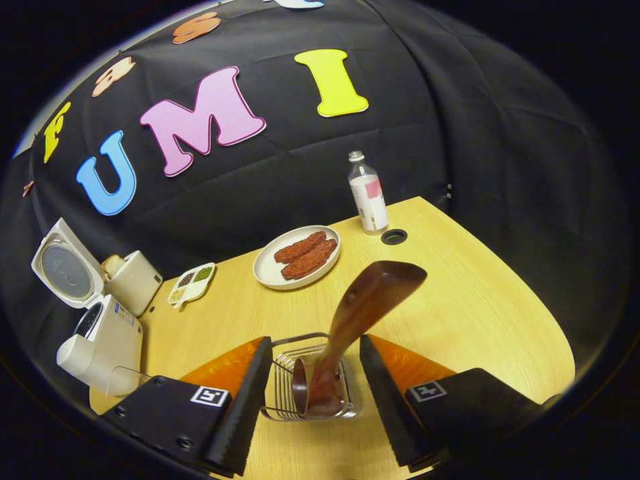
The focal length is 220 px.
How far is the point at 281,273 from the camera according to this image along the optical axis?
43.3 cm

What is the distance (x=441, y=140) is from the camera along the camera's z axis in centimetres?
57.0

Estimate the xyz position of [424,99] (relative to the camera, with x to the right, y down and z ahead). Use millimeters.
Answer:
(353, -532, 493)

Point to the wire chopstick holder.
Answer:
(286, 391)

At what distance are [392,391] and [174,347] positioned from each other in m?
0.46

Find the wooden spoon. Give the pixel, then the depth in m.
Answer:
(350, 327), 0.106 m

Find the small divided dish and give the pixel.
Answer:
(191, 279)

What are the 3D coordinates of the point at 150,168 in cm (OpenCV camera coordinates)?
(-54.9, -27.2, 49.4)

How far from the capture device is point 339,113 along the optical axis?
19.82 inches

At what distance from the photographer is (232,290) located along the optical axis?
1.459ft

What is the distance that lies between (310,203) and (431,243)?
39.1 cm

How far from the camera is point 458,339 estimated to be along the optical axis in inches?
7.28

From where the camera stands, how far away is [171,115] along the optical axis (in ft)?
1.38

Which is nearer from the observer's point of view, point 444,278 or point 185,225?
point 444,278

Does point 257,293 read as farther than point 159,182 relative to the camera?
No

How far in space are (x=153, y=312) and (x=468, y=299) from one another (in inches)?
29.82

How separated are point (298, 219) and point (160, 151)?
532 millimetres

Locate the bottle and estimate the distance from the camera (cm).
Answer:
(368, 197), 38.7 cm

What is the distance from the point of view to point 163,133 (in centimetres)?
44.4

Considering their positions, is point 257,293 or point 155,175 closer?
point 257,293

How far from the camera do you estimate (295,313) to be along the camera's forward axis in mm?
328
